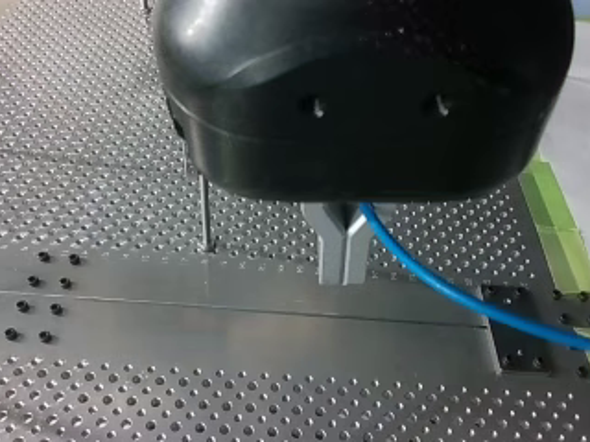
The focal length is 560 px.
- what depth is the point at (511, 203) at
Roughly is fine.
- The depth is 68 centimeters.
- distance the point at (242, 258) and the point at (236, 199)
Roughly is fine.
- 9 centimeters
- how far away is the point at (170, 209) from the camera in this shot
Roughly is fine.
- The camera is 63 centimeters from the point at (170, 209).
